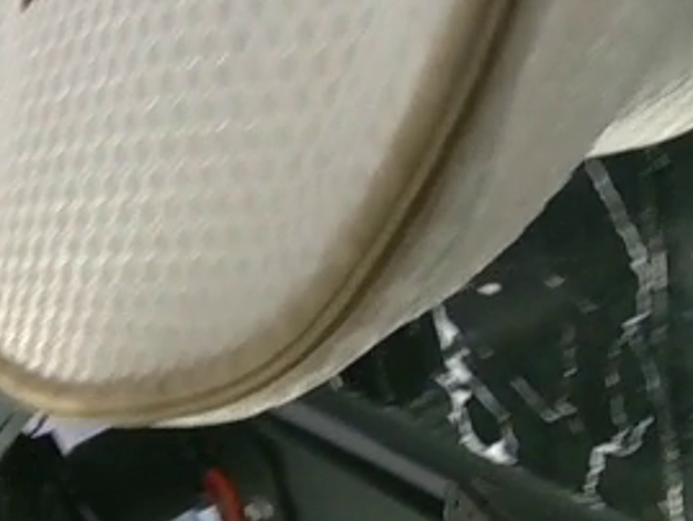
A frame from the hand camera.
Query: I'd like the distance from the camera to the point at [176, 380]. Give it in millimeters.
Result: 134 millimeters
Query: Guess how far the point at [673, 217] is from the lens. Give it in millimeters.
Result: 242 millimeters
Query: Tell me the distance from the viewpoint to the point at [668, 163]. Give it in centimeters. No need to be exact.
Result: 24 centimeters
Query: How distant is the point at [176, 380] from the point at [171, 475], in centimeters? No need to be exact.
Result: 41 centimeters
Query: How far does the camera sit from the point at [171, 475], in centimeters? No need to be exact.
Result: 52 centimeters
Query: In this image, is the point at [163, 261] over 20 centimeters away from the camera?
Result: No
